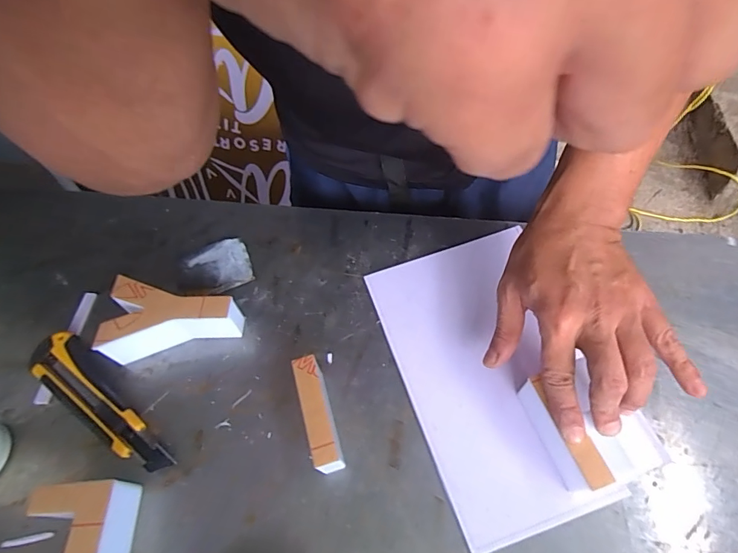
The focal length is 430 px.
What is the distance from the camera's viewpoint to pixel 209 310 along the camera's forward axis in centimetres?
36.6

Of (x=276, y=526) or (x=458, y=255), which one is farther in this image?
(x=458, y=255)

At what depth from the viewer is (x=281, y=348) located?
1.281 feet

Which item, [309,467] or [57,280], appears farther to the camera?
[57,280]

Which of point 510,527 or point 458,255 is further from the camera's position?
point 458,255

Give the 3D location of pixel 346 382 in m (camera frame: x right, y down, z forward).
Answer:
(-0.019, 0.091, 0.371)

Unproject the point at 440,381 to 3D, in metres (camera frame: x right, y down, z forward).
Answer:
(0.060, 0.089, 0.363)

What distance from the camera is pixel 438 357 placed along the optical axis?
375mm

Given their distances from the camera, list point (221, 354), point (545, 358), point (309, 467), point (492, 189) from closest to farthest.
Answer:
point (545, 358)
point (309, 467)
point (221, 354)
point (492, 189)

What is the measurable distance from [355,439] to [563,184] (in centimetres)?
25.0

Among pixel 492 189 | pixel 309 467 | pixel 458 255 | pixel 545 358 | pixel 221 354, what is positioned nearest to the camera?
pixel 545 358

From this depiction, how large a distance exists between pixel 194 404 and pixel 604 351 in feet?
1.054

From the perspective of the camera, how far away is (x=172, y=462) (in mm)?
338

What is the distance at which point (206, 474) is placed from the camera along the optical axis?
0.341m

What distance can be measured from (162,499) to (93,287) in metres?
0.224

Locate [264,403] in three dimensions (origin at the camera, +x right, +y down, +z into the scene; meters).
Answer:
(-0.089, 0.108, 0.366)

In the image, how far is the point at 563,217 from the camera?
0.300 metres

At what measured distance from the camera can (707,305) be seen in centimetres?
39.3

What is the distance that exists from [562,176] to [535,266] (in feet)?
0.219

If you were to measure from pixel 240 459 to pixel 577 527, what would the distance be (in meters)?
0.257

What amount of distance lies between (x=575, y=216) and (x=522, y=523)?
0.729 feet

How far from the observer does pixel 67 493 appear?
11.87 inches

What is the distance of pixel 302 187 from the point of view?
1.699 ft
